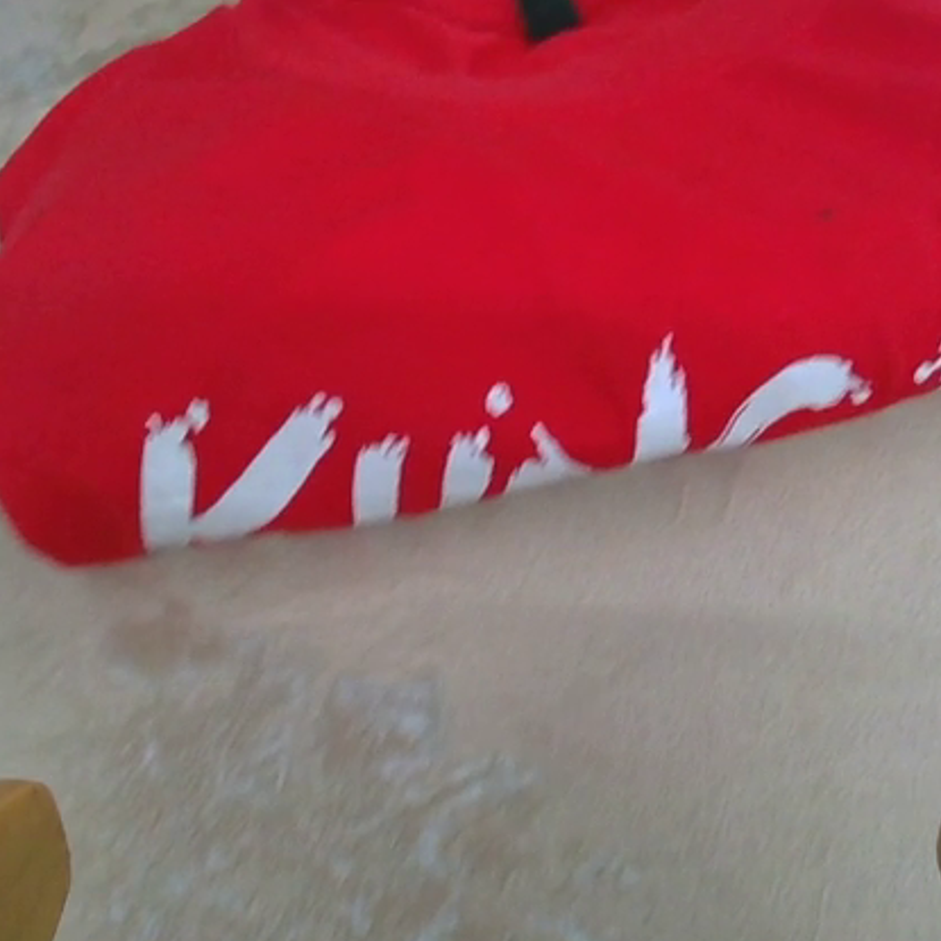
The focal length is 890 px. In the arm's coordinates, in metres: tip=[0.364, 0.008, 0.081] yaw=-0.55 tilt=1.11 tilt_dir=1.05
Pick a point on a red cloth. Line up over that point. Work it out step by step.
Red cloth: at (343, 232)
Where the gripper would land: (518, 936)
Gap right in the picture ≈ -0.032 m
Gap up in the picture ≈ 0.120 m
Picture right, in the arm's axes = (cos(yaw), sin(yaw)) = (cos(-0.55), sin(-0.55)) = (0.853, -0.523)
Picture up, in the arm's axes = (-sin(yaw), cos(yaw)) = (0.523, 0.853)
Move = gap right × picture right + gap up × picture up = -0.032 × (0.853, -0.523) + 0.120 × (0.523, 0.853) = (0.035, 0.119) m
Goal = tip + move = (0.364, 0.008) + (0.035, 0.119) = (0.399, 0.127) m
Distance to move = √(0.035² + 0.119²) = 0.124 m
Lined up already (within 0.02 m)? 0.124 ≥ 0.02, so no
